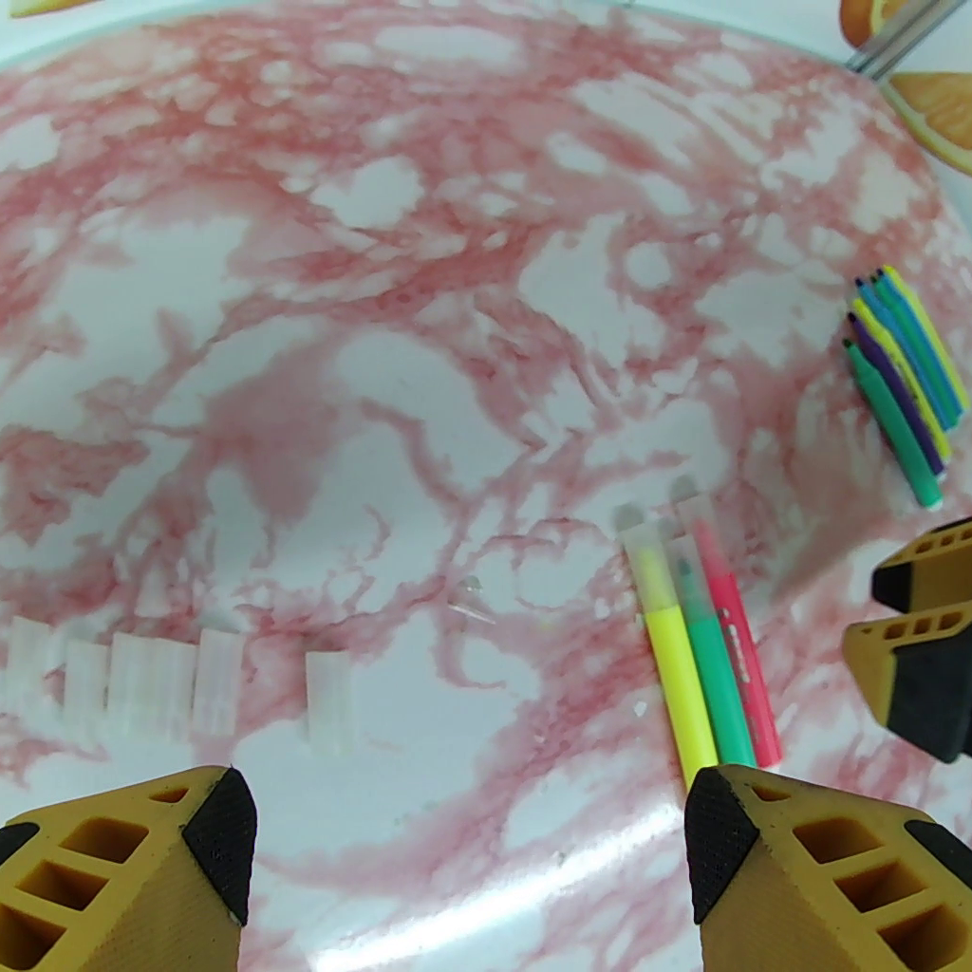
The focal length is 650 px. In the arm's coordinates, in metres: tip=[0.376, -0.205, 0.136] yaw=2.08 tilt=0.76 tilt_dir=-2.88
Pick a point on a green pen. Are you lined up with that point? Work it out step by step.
Green pen: at (873, 386)
Spot straight below the gripper: (349, 713)
Gap right in the image ~ 0.288 m
Gap up in the image ~ 0.157 m
Image right, in the arm's axes = (cos(yaw), sin(yaw)) = (cos(2.08), sin(2.08)) = (-0.487, 0.873)
Image up, in the arm's axes = (-sin(yaw), cos(yaw)) = (-0.873, -0.487)
Move = gap right * image right + gap up * image up = 0.288 * (-0.487, 0.873) + 0.157 * (-0.873, -0.487) = (-0.277, 0.175) m
Goal = tip + move = (0.376, -0.205) + (-0.277, 0.175) = (0.099, -0.030) m
Distance to move = sqrt((-0.277)**2 + 0.175**2) = 0.328 m
Lined up (within 0.02 m)? 0.328 >= 0.02, so no
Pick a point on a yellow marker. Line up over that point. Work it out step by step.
Yellow marker: at (860, 308)
Spot straight below the gripper: (349, 713)
Gap right in the image ~ 0.296 m
Gap up in the image ~ 0.212 m
Image right, in the arm's axes = (cos(yaw), sin(yaw)) = (cos(2.08), sin(2.08)) = (-0.487, 0.873)
Image up, in the arm's axes = (-sin(yaw), cos(yaw)) = (-0.873, -0.487)
Move = gap right * image right + gap up * image up = 0.296 * (-0.487, 0.873) + 0.212 * (-0.873, -0.487) = (-0.329, 0.155) m
Goal = tip + move = (0.376, -0.205) + (-0.329, 0.155) = (0.047, -0.050) m
Distance to move = sqrt((-0.329)**2 + 0.155**2) = 0.364 m
Lined up to begin with (within 0.02 m)? 0.364 >= 0.02, so no
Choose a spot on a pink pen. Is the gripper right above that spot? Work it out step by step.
Pink pen: at (696, 514)
Spot straight below the gripper: (349, 713)
Gap right in the image ~ 0.146 m
Gap up in the image ~ 0.077 m
Image right, in the arm's axes = (cos(yaw), sin(yaw)) = (cos(2.08), sin(2.08)) = (-0.487, 0.873)
Image up, in the arm's axes = (-sin(yaw), cos(yaw)) = (-0.873, -0.487)
Move = gap right * image right + gap up * image up = 0.146 * (-0.487, 0.873) + 0.077 * (-0.873, -0.487) = (-0.138, 0.090) m
Goal = tip + move = (0.376, -0.205) + (-0.138, 0.090) = (0.238, -0.115) m
Distance to move = sqrt((-0.138)**2 + 0.090**2) = 0.165 m
Lined up (within 0.02 m)? 0.165 >= 0.02, so no
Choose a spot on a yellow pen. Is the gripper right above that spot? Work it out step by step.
Yellow pen: at (641, 541)
Spot straight below the gripper: (349, 713)
Gap right in the image ~ 0.115 m
Gap up in the image ~ 0.064 m
Image right, in the arm's axes = (cos(yaw), sin(yaw)) = (cos(2.08), sin(2.08)) = (-0.487, 0.873)
Image up, in the arm's axes = (-sin(yaw), cos(yaw)) = (-0.873, -0.487)
Move = gap right * image right + gap up * image up = 0.115 * (-0.487, 0.873) + 0.064 * (-0.873, -0.487) = (-0.112, 0.069) m
Goal = tip + move = (0.376, -0.205) + (-0.112, 0.069) = (0.264, -0.136) m
Distance to move = sqrt((-0.112)**2 + 0.069**2) = 0.132 m
Lined up (within 0.02 m)? 0.132 >= 0.02, so no
